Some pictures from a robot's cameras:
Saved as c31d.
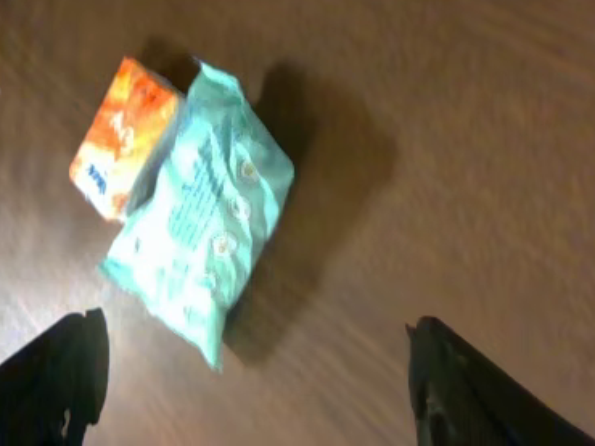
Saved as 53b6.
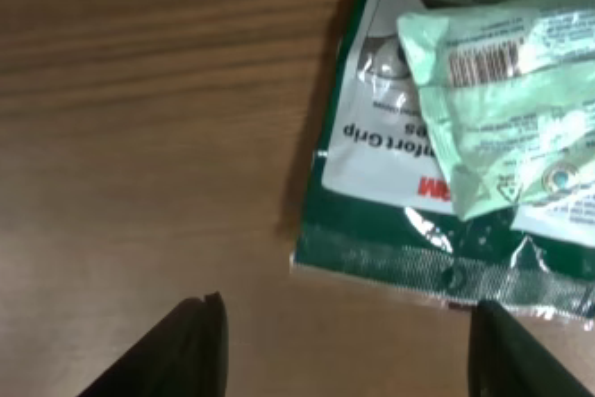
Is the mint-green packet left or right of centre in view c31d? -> left
